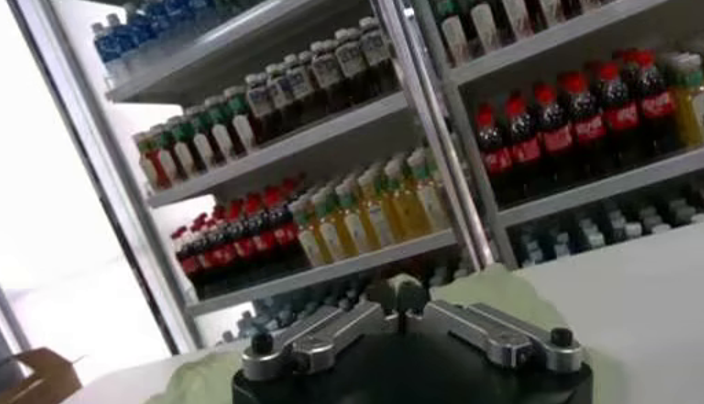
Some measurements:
distance from camera to point (290, 308)?
About 4.8 feet from the camera.
Between point (266, 331) and point (428, 238), which is further from where the shot was taken?
point (266, 331)
Tell me whether point (117, 260) is closer to the camera than point (582, 176). Write 1 for yes and 0 for no.
0
Give me the difference in range between point (52, 62) and point (175, 129), the first being farther.
2.8 feet.
Point (582, 176) is how far from point (117, 260)?
Estimated: 7.4 feet.
Give the 3D distance separating point (428, 238) and point (266, 331).
That's roughly 2.0 feet.
Estimate the distance that separates point (175, 129) and point (290, 308).
Estimated: 2.1 feet.
